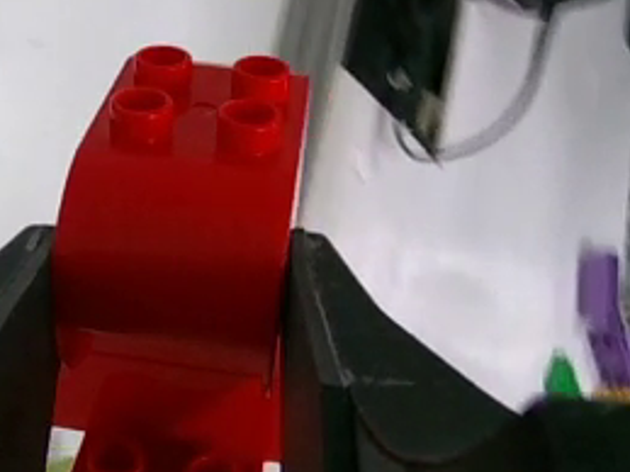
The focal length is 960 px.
By my estimate, the point at 256,305 is 13.1 centimeters from the camera.
The vector from the point at 560,149 to the point at 555,300 has a length of 12.0 centimeters.
In this image, the depth of the point at 363,208 is roughly 53.2 centimeters.
Of the point at 555,300 and the point at 280,178, the one nearer the lens is the point at 280,178.
